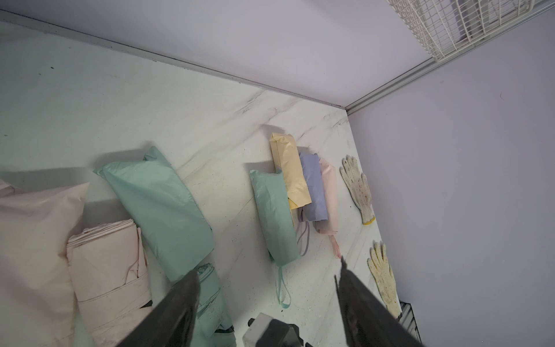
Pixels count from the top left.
In this wrist-cam shot, is the empty mint sleeve at (156, 210) right of the fingers?
Options: No | Yes
-> No
How far does the arm still need to advance before the fingertips are even with the empty mint sleeve at (156, 210)?
Options: 80 mm | 162 mm
-> 162 mm
